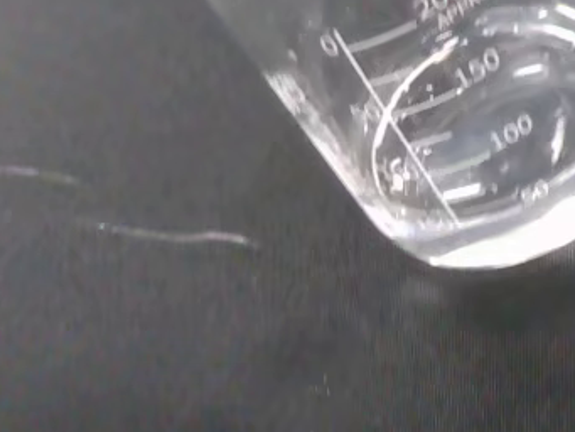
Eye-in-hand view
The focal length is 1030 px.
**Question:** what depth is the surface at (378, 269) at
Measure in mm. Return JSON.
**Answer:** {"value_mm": 234}

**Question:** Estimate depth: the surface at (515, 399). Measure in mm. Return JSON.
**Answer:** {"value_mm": 199}

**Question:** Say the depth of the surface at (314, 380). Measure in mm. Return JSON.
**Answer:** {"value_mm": 225}

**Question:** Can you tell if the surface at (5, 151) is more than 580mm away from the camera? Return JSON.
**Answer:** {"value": false}

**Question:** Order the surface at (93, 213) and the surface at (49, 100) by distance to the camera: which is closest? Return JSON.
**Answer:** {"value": "surface at (93, 213)"}

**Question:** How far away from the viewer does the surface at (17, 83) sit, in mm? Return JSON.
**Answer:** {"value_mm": 367}

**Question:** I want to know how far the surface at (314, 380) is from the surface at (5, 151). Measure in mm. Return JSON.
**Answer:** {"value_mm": 166}

